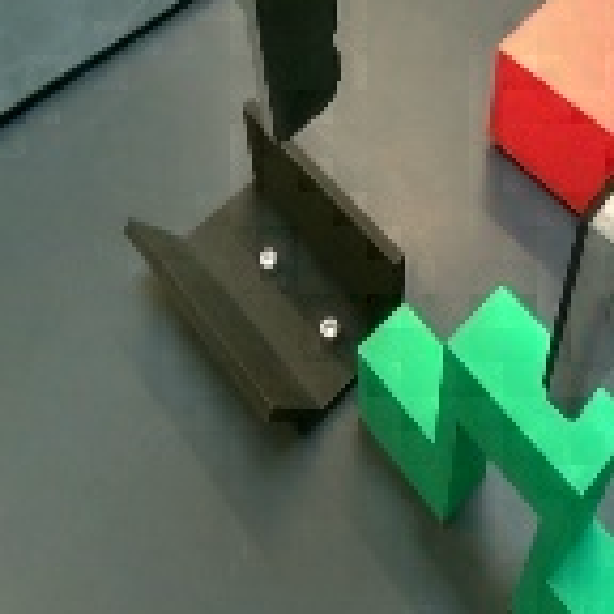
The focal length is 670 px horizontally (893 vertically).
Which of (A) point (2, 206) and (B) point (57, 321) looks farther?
(A) point (2, 206)

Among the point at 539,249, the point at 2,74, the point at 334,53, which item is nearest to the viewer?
the point at 334,53

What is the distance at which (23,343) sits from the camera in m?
0.378

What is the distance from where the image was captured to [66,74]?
1.570 feet

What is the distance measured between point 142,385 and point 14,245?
11.7cm

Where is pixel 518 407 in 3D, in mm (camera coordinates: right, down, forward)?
(71, 25, 215)

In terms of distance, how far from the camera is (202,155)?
0.435 meters

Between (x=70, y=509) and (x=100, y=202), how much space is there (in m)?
0.153

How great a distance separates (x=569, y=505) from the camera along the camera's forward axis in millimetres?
206

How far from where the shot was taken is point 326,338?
1.143ft

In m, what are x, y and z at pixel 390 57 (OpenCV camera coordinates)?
(0.058, -0.129, 0.466)

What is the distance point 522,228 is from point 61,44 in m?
0.319

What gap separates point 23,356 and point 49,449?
0.050 m

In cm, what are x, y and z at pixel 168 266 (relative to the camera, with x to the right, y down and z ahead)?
(-6.8, -1.5, 34.3)

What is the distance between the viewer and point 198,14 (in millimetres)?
505

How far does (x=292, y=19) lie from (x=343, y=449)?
0.649 feet

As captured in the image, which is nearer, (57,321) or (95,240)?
(57,321)

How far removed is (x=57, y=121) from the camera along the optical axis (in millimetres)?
462

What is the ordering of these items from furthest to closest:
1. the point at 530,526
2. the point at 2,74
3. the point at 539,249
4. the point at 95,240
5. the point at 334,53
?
the point at 2,74
the point at 95,240
the point at 539,249
the point at 530,526
the point at 334,53

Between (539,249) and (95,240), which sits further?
(95,240)

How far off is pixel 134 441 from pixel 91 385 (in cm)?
3.7

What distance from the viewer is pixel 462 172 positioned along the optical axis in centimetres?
40.8

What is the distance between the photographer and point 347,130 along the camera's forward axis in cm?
43.4
